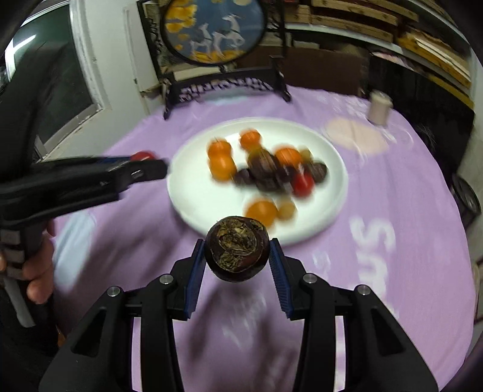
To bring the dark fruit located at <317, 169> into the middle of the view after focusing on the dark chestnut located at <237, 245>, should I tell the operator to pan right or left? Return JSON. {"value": "right"}
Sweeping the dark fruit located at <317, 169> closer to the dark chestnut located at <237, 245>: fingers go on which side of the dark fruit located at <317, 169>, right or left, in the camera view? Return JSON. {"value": "right"}
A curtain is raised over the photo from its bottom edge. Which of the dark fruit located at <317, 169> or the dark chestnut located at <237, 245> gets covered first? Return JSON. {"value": "the dark chestnut"}
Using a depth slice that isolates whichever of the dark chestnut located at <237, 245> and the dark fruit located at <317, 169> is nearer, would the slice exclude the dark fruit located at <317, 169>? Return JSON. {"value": "yes"}
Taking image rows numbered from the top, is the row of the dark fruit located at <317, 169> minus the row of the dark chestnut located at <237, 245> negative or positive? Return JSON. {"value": "negative"}
